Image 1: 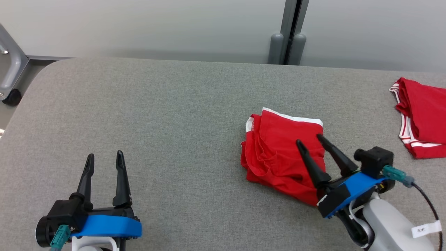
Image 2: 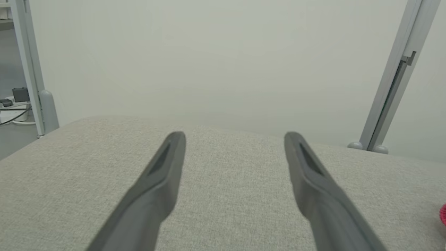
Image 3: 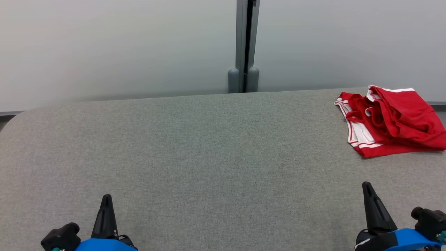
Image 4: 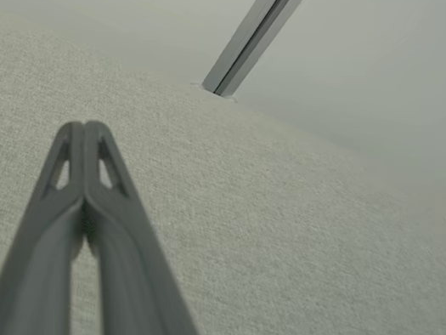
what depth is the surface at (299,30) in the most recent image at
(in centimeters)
75.5cm
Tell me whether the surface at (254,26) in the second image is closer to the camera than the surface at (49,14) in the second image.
Yep
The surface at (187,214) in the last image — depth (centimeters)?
28.2cm
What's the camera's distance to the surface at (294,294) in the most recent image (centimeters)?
28.8cm
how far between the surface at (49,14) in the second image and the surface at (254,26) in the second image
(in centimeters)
60.4cm
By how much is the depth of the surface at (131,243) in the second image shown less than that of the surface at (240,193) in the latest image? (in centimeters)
27.1cm
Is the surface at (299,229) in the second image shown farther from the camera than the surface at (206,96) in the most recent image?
Nope
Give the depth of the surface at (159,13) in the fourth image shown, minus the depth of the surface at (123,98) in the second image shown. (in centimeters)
-15.4cm
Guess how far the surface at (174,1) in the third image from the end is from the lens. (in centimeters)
67.7cm
